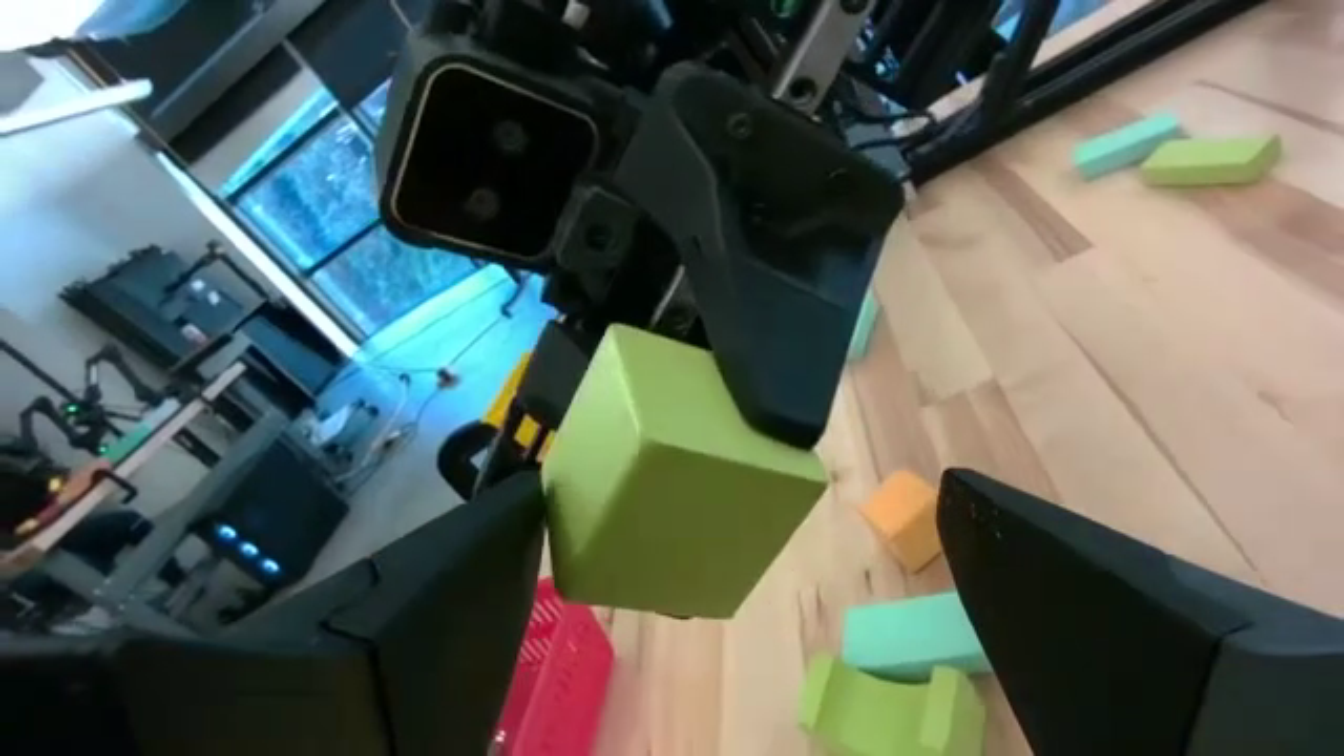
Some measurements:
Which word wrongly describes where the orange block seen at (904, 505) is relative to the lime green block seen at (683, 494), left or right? Left
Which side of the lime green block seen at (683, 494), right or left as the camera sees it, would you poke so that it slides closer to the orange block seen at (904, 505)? Left
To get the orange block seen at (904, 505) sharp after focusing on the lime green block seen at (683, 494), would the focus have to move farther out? Yes
